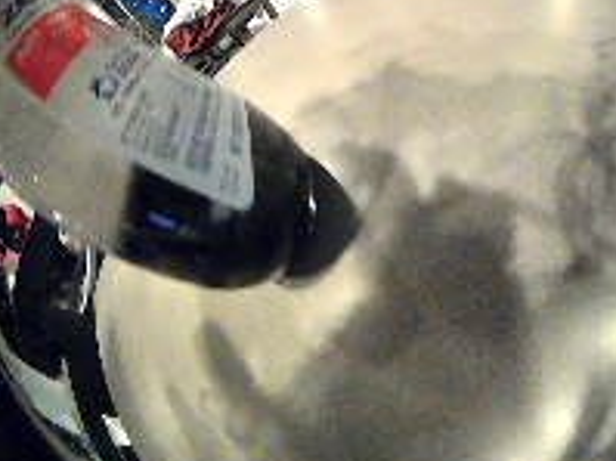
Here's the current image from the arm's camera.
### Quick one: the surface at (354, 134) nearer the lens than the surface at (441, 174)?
nope

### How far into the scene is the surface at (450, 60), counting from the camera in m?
around 0.070 m

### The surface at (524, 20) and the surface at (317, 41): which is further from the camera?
the surface at (317, 41)

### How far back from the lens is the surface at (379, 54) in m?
around 0.096 m

